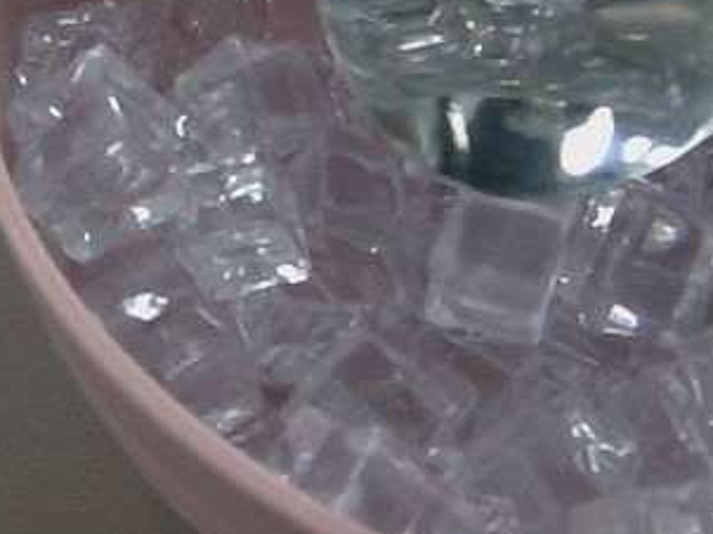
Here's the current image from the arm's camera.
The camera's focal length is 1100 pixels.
Input: What distance separates the spot at <452, 124> from the camera in cm?
Output: 20.4
Input: What distance separates the spot at <315, 435> from the camera in cm?
Output: 16.7
Input: What distance separates the spot at <180, 275> from the camera in cm?
Output: 18.2
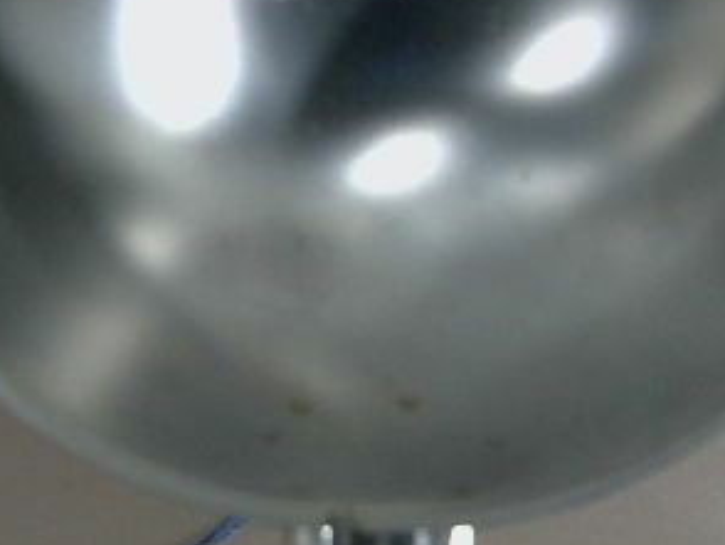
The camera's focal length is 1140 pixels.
Input: What distance separates the spot at <33, 193> from the camera in cm?
Output: 9.5
Input: What distance separates the spot at <706, 373> from the camera in cm?
Output: 10.9
Input: What distance separates the spot at <220, 422> from the camera in cm?
Output: 9.0
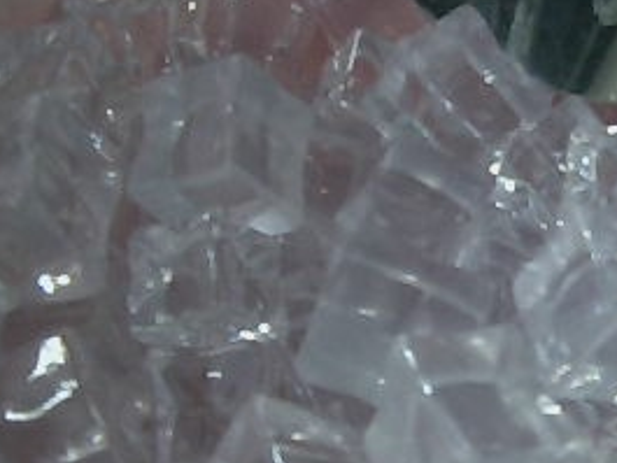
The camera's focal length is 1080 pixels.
Input: What distance separates the spot at <583, 278> from the camera in cm?
Output: 16.6
Input: What distance separates the spot at <303, 196> from the camera in cm?
Output: 18.3
Input: What distance separates the spot at <189, 82> from the camera in cm?
Output: 18.7
